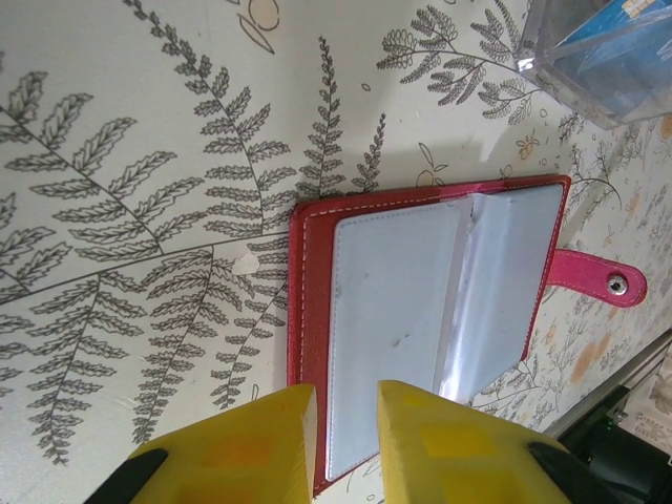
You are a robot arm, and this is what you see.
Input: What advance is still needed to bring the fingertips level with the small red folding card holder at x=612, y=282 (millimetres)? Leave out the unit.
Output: 106
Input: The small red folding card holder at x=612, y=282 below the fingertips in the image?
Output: no
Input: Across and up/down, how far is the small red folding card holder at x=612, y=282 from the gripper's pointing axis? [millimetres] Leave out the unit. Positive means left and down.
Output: (-134, 30)
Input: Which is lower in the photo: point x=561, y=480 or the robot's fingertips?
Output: point x=561, y=480
